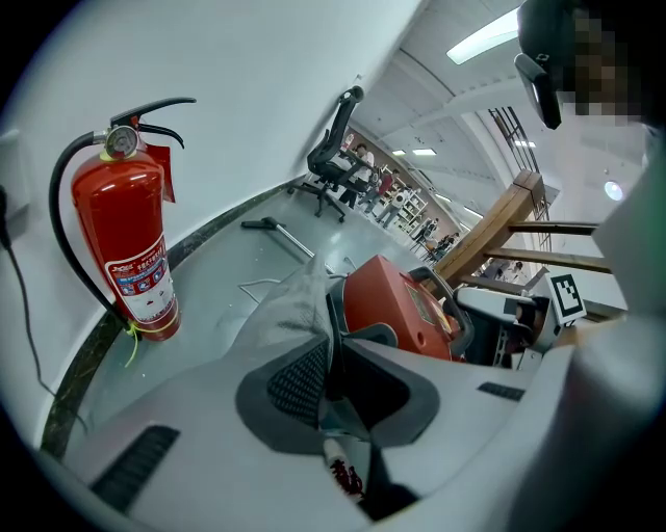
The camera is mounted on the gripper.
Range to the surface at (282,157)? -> ~34.5in
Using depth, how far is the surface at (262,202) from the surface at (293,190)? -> ~21.7in
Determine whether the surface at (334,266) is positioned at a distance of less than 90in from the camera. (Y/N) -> Y
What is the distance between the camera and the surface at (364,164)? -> ~45.8in
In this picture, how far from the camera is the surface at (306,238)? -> ~40.3in
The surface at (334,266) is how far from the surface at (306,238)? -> ~10.4in
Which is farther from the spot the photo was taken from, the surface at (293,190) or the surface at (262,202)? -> the surface at (293,190)
